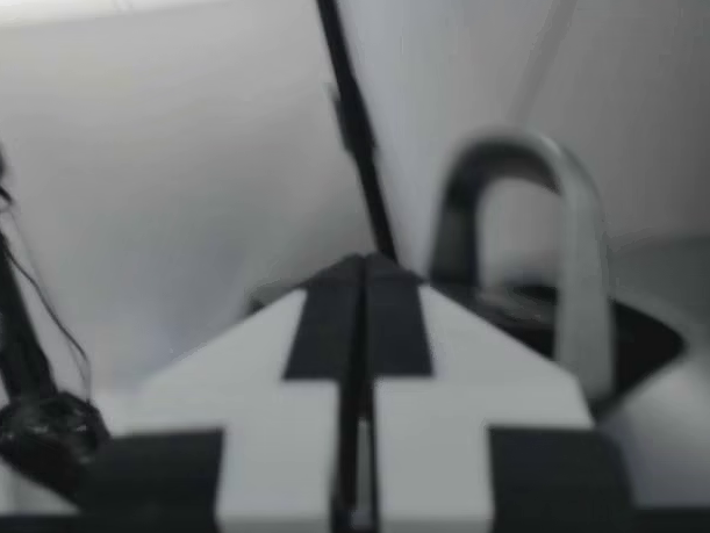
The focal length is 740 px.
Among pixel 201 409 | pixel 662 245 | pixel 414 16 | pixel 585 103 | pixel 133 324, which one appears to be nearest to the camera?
pixel 201 409

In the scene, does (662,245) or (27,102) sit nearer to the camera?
(662,245)

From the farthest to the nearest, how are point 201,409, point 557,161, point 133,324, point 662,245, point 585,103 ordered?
point 133,324 > point 585,103 > point 662,245 > point 557,161 > point 201,409

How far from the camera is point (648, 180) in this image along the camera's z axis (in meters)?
0.472

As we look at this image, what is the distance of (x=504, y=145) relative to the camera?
28.3cm

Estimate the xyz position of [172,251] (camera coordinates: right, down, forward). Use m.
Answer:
(-0.235, -0.019, 0.956)

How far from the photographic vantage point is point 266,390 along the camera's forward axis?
0.235 ft

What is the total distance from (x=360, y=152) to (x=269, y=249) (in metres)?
0.175

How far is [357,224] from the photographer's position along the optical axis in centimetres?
99.0

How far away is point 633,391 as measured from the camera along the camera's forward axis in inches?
10.34

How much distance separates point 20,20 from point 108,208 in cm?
24.3

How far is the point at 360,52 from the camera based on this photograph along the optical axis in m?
0.874

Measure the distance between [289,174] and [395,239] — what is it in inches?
6.63

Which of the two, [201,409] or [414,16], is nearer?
[201,409]

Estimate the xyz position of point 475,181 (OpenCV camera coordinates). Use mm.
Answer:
(51, -36, 315)

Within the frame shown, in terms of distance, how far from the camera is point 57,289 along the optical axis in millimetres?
948

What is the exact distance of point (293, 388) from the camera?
0.236ft

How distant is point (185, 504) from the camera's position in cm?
5.7

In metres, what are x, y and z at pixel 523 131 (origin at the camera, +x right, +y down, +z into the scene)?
(0.061, -0.049, 0.271)

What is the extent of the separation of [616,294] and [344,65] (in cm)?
66.0

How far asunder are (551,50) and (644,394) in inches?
13.75
